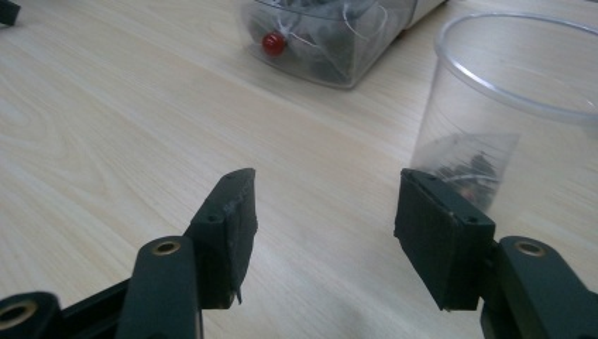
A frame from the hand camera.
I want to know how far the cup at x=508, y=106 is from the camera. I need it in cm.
The camera is 9.3 cm from the cup at x=508, y=106.

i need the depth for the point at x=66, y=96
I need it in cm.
That's 23.8 cm.

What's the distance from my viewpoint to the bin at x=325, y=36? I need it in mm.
Maybe 212 mm.

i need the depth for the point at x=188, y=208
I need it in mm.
Approximately 172 mm.

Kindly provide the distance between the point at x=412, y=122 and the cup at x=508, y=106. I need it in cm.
13.3 cm

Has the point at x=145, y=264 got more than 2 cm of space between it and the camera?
yes

